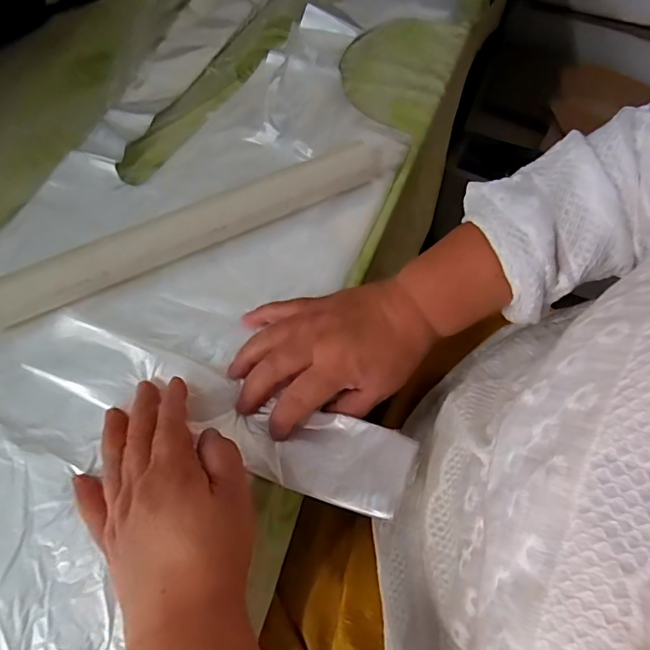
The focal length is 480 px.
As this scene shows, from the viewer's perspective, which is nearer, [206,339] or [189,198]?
[206,339]

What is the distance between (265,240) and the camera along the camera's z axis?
0.441 metres

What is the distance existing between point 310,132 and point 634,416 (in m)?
0.395

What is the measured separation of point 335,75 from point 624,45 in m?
0.857

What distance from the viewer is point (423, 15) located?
54.1 centimetres

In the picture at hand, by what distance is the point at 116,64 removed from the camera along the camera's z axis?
54.0 centimetres

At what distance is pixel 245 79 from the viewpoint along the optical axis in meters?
0.528

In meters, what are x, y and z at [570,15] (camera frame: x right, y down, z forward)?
(0.548, -0.691, 0.950)

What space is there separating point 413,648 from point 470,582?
10.3cm

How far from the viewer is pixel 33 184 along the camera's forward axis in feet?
1.615

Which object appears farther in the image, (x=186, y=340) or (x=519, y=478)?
(x=186, y=340)

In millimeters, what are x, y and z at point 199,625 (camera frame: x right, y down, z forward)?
(-63, 155, 272)

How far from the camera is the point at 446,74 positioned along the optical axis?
1.687ft

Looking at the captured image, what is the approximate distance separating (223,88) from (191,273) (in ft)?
0.761

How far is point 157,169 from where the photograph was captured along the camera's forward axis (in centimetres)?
48.5

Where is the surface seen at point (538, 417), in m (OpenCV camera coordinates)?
(0.109, 0.047, 0.238)

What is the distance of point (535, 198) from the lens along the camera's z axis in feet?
1.028

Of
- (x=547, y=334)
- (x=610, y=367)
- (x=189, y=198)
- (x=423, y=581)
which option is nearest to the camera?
(x=610, y=367)

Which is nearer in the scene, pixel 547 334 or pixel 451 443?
pixel 451 443

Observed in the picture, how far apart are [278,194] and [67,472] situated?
27.4 cm

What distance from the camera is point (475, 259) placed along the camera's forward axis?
0.344m

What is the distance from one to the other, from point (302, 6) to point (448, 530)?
57.4 centimetres

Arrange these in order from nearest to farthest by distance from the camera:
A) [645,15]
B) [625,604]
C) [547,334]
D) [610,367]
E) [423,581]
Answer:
[625,604], [610,367], [423,581], [547,334], [645,15]
